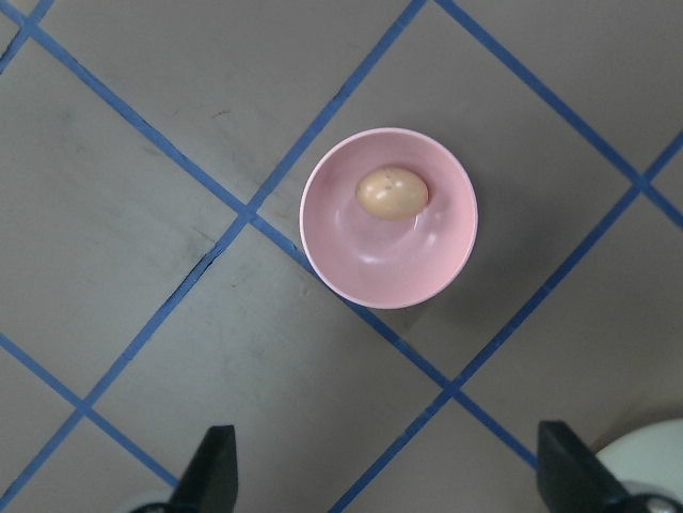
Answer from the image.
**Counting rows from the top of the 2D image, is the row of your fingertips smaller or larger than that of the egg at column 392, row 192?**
The row number is larger for the fingertips.

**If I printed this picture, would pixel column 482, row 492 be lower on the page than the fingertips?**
Yes.

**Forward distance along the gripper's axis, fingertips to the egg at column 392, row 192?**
21.9 cm ahead.

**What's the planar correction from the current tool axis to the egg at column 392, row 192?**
Shift 2.3 cm to the right and 8.4 cm up.

